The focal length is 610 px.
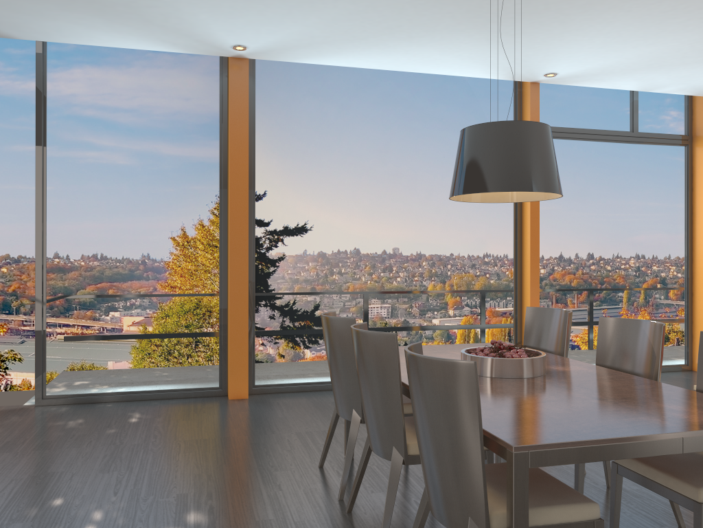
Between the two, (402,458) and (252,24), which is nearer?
(402,458)

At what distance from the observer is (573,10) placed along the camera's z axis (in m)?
4.56

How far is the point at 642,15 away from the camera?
4.64 metres

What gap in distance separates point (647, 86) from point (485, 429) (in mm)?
5800

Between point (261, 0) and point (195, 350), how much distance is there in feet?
10.3

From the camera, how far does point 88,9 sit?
454 cm

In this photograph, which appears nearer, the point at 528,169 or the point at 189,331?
the point at 528,169

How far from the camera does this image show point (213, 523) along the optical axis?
9.72ft

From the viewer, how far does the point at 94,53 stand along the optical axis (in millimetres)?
5490

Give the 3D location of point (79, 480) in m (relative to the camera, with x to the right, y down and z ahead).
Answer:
(-1.58, 1.29, 3.53)

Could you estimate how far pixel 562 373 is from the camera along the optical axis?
307cm

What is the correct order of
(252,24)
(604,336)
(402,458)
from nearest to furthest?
(402,458)
(604,336)
(252,24)

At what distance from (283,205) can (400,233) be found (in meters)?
1.23

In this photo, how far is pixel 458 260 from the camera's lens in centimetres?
638

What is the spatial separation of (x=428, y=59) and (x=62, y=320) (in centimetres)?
408

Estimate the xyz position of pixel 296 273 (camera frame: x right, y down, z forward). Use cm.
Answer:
(-54, 14, 595)

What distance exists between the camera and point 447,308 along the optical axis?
20.8 feet

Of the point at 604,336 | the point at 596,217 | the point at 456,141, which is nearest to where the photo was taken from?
the point at 604,336

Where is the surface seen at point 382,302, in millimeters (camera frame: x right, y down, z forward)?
(317, 440, 6171)

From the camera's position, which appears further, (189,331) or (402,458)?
(189,331)

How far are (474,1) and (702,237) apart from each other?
4344 mm

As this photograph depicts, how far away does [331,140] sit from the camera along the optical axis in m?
6.04

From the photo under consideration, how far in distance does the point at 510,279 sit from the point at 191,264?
10.9 ft
